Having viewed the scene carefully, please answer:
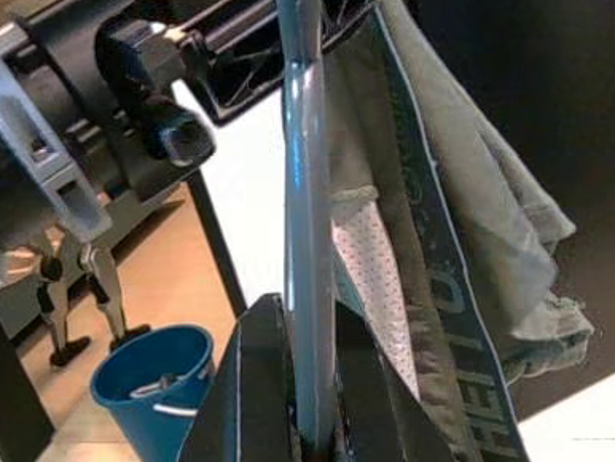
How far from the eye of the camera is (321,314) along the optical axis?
0.074 metres

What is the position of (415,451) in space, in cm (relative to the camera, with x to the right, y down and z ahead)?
(1.2, 2.5, 7.3)

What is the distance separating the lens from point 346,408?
0.076m

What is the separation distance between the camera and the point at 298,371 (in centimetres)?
7.5

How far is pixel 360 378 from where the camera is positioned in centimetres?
8.0

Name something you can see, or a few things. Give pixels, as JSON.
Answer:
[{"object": "blue bucket", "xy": [156, 383]}]

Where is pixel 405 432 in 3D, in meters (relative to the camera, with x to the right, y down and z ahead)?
(0.011, 0.023, 0.075)

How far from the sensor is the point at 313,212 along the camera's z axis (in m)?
0.073

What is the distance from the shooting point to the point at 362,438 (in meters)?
0.072

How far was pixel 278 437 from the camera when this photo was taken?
72mm

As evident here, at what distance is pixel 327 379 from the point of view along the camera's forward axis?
75 mm
